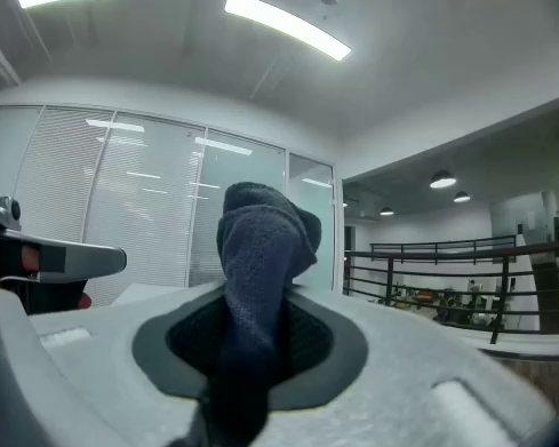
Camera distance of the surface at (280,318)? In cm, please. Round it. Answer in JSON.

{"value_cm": 9}

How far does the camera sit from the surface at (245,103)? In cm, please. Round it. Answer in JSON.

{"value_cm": 214}

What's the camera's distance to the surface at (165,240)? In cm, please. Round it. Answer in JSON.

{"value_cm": 158}

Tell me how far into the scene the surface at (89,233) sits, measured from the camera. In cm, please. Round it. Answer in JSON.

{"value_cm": 116}

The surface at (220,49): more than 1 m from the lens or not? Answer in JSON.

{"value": true}

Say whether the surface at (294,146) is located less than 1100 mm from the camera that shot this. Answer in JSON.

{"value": false}

